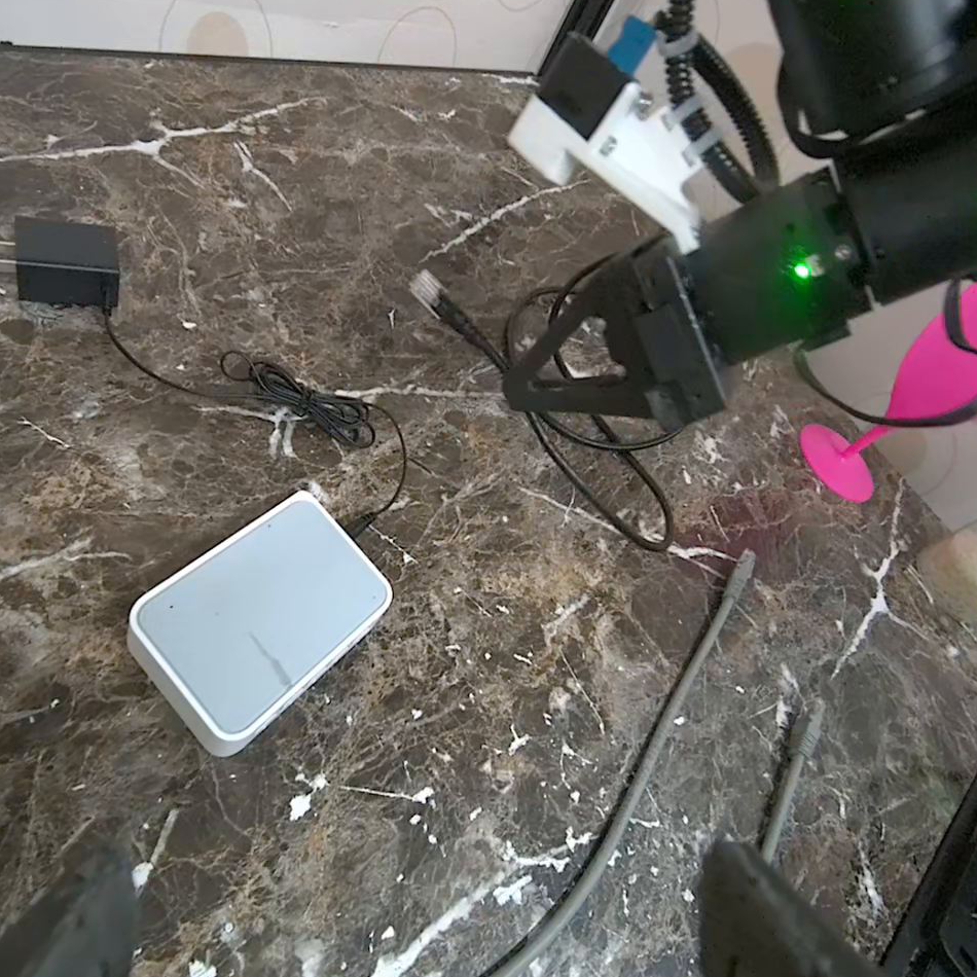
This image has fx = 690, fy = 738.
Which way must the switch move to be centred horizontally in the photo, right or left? Right.
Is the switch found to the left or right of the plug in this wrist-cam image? Left.
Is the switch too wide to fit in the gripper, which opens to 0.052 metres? Yes.
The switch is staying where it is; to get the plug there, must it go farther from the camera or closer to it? Closer.
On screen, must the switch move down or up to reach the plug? Up.
